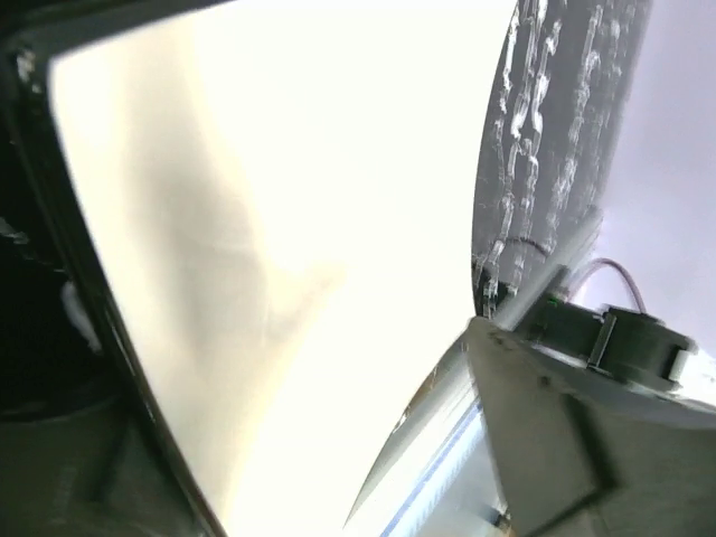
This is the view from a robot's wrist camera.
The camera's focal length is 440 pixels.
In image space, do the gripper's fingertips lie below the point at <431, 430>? No.
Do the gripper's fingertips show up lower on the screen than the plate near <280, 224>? Yes.
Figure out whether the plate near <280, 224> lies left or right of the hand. Left.
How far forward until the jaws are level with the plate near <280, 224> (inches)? Roughly 1.3 inches.
